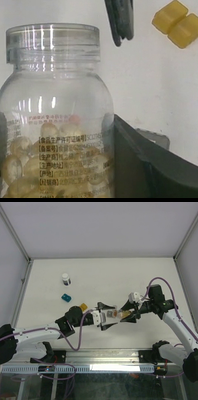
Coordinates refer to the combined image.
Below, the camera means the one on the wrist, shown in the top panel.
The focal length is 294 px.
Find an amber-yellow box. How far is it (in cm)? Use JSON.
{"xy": [178, 24], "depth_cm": 38.1}
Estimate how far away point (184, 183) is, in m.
0.065
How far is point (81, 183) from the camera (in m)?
0.107
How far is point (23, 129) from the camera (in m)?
0.108
